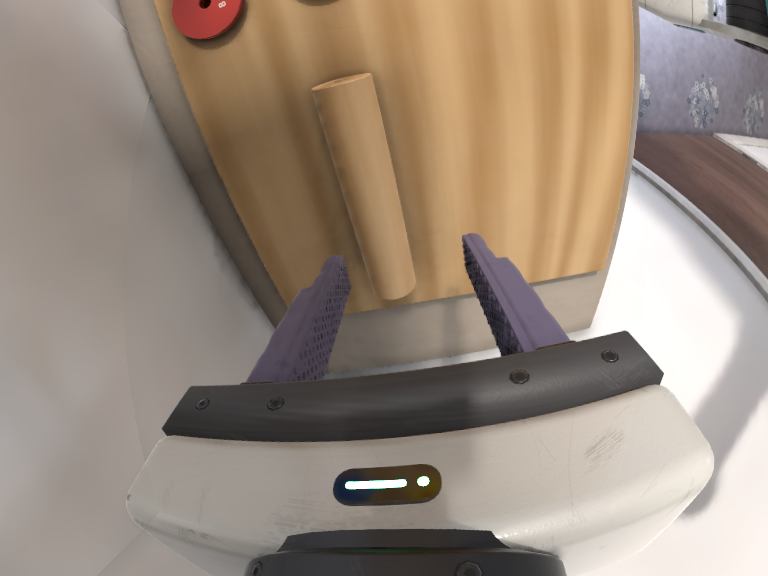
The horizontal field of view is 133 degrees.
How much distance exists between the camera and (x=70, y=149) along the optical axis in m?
0.127

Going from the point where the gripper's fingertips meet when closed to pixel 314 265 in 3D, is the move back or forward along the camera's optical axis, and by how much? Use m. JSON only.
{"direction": "forward", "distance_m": 0.103}

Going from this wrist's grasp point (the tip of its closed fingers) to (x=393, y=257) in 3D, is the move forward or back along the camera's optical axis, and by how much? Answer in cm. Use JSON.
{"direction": "forward", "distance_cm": 5.1}

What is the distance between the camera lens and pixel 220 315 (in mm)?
288

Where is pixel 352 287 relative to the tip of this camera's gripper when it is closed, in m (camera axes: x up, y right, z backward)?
(-0.016, -0.045, -0.123)

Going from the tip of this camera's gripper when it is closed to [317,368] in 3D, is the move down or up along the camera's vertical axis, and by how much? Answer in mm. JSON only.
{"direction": "down", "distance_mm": 49}

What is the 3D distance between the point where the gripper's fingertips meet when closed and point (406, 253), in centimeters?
6.0

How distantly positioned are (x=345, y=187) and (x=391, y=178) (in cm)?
3.3

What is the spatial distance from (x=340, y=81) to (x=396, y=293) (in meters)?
0.174

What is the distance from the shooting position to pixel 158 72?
7.31 inches

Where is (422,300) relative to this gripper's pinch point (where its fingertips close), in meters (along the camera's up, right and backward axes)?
(-0.029, 0.027, -0.137)

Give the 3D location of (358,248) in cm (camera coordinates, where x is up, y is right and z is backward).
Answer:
(3.6, -2.3, -29.8)

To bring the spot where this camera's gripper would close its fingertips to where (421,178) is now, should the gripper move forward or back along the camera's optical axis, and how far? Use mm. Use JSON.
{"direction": "forward", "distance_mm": 46}

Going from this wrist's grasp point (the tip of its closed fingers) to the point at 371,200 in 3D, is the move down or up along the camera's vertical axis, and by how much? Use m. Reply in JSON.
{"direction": "up", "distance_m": 0.044}

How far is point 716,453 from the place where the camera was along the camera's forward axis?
22.6 centimetres

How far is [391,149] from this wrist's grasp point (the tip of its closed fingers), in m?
0.094

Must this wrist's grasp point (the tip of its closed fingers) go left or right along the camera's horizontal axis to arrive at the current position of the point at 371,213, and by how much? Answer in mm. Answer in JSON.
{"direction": "left", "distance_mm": 22}

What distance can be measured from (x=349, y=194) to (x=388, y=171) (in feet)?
0.103

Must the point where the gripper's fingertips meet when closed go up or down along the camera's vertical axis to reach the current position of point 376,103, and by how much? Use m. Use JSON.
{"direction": "up", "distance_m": 0.101}

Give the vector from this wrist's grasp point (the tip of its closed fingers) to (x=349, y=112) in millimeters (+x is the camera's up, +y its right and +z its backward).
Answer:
(90, -34, 26)
